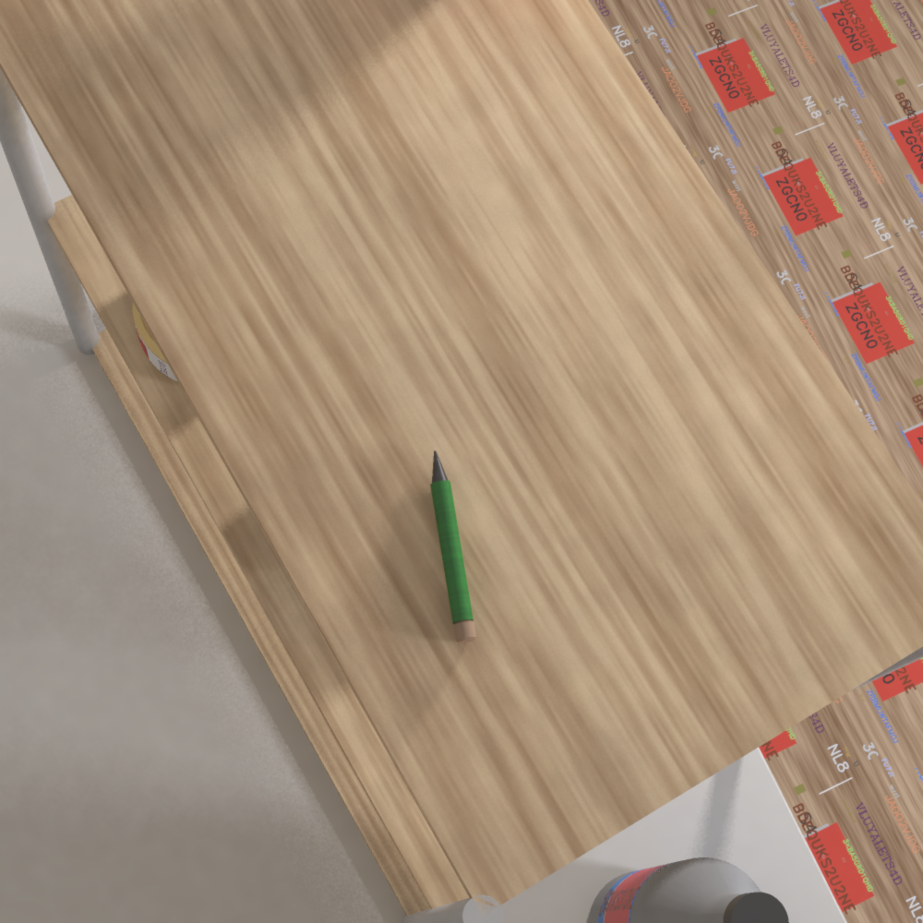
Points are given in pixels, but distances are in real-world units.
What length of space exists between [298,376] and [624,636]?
0.610 ft

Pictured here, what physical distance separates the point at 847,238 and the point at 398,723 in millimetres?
1645

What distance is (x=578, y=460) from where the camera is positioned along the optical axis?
73.4 centimetres

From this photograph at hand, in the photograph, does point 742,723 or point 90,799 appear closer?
point 742,723

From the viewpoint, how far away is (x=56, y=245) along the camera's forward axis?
101.3cm

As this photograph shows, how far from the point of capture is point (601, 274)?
2.497 ft

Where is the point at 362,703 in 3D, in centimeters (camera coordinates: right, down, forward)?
(-4.2, 10.4, 69.6)

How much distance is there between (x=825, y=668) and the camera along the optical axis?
717 mm

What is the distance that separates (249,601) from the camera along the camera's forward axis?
114.5cm

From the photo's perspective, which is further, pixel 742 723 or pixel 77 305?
pixel 77 305

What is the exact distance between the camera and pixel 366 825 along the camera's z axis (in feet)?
3.636

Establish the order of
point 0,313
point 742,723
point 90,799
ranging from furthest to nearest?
1. point 0,313
2. point 90,799
3. point 742,723

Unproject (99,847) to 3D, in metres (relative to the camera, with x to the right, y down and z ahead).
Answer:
(-0.245, 0.261, 1.099)

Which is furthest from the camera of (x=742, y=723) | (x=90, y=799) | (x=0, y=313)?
(x=0, y=313)

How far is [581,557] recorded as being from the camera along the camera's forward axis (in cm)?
72.1

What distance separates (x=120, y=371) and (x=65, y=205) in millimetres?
221

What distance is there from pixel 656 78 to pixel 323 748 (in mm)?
1374

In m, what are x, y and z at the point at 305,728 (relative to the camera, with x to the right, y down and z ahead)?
(-0.107, 0.184, 1.123)

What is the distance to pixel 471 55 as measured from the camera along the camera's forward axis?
0.787 metres

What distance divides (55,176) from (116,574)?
314mm

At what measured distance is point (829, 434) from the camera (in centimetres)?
74.9

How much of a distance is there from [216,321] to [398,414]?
9.3 cm
